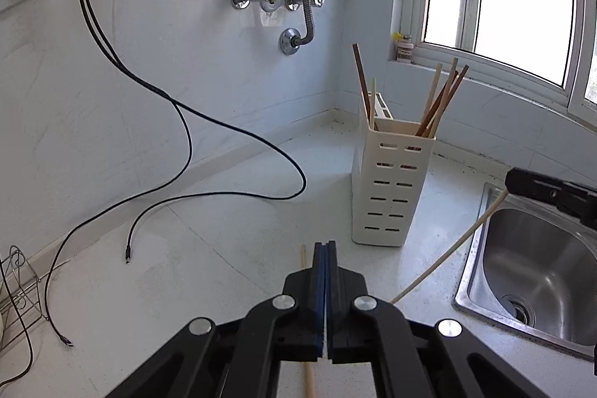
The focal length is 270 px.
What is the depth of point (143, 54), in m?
0.29
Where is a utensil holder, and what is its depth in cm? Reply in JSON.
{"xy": [391, 158], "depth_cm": 29.0}
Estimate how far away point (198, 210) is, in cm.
40.2
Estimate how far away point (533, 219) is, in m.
0.47
